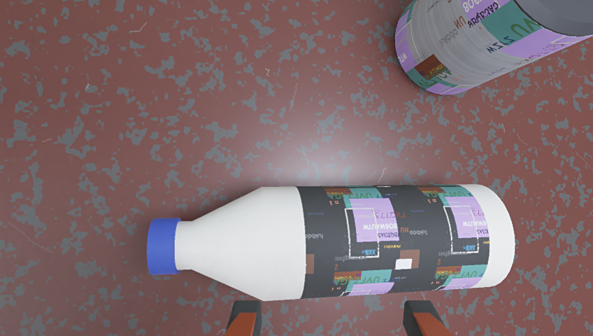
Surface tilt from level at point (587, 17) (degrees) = 0
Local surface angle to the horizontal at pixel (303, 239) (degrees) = 11
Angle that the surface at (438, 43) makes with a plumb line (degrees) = 0
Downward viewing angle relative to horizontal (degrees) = 80
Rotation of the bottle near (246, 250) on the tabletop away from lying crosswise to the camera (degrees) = 1
